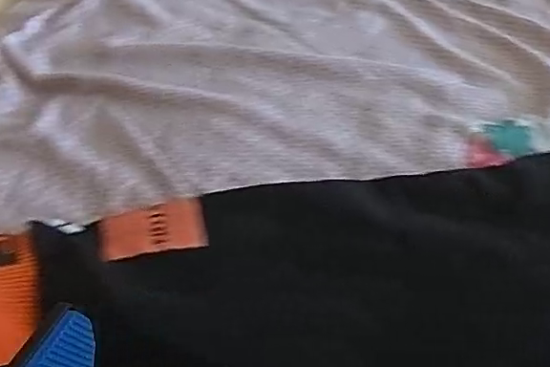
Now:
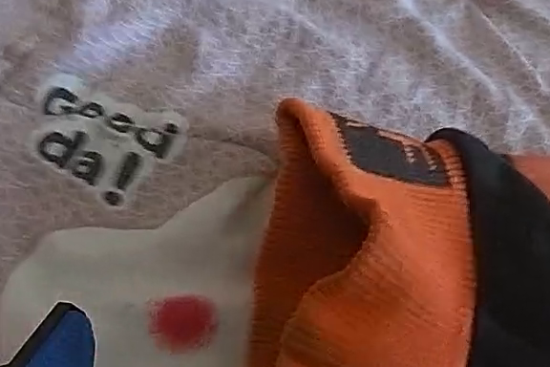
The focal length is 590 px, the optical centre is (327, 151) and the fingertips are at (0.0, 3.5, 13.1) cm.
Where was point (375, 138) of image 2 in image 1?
out of view
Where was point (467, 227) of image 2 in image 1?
[31, 286]
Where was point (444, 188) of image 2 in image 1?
[15, 264]
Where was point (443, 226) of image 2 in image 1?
[12, 290]
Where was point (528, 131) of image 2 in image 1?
[128, 193]
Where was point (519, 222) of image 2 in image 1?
[68, 274]
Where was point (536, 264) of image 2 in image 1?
[78, 301]
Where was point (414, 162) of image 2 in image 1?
out of view
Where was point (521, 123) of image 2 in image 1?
[123, 189]
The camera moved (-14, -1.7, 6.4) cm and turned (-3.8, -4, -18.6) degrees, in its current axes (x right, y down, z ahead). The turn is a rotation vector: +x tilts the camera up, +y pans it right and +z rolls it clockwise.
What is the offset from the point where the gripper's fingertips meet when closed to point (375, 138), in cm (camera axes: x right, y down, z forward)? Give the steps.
Same point in image 1: out of view, so can't triangulate
Depth by eye ≈ 14.3 cm
Right of the camera = (x − centre x) × depth / focal length = (375 − 327) × 14.3 / 590 = 1.2 cm
Down from the camera = (y − centre y) × depth / focal length = (138 − 151) × 14.3 / 590 = -0.3 cm
From the fingertips = (right, down, depth) − fingertips = (1.2, -0.3, 14.3) − (0.0, 3.5, 13.1) = (1.2, -3.8, 1.2) cm
If I closed now, would that point be between the fingertips? no
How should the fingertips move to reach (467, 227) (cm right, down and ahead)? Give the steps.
Same point in image 1: (31, 286)
Lens distortion: too large to triangulate
Depth by eye ≈ 14.3 cm
Right of the camera = (x − centre x) × depth / focal length = (467 − 327) × 14.3 / 590 = 3.4 cm
Down from the camera = (y − centre y) × depth / focal length = (227 − 151) × 14.3 / 590 = 1.8 cm
From the fingertips = (right, down, depth) − fingertips = (3.4, 1.8, 14.3) − (0.0, 3.5, 13.1) = (3.4, -1.7, 1.2) cm
If I closed now, would that point be between the fingertips? no
